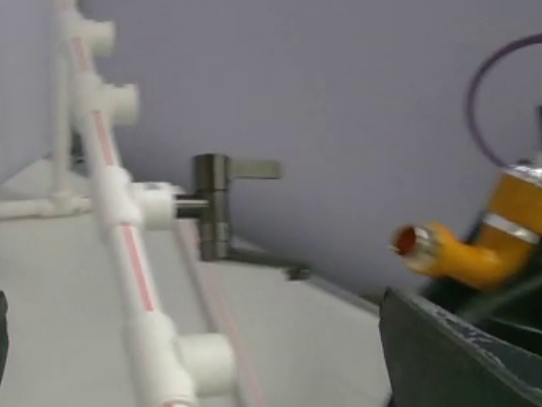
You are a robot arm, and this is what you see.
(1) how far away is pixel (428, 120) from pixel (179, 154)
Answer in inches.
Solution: 16.8 in
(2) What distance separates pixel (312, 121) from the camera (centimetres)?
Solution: 92.2 cm
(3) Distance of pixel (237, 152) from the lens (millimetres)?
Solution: 1017 mm
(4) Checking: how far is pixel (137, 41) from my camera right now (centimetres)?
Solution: 99.2 cm
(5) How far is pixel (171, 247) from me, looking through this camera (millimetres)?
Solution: 998 mm
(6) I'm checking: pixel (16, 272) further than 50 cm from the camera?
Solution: yes
